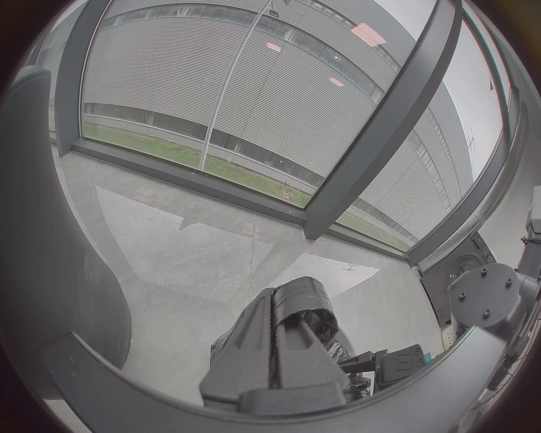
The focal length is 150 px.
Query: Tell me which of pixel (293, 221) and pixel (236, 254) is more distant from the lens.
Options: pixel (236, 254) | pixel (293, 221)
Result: pixel (293, 221)
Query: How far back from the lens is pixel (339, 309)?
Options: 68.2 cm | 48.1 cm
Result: 48.1 cm
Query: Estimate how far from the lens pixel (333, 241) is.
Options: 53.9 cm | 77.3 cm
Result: 77.3 cm
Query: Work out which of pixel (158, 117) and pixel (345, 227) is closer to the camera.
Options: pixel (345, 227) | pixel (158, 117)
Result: pixel (158, 117)
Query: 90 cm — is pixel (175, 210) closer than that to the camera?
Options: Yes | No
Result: Yes
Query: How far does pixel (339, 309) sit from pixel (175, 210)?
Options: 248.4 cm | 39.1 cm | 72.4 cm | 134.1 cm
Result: 72.4 cm
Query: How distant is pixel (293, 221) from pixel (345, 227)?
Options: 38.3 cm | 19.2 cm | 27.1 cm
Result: 38.3 cm
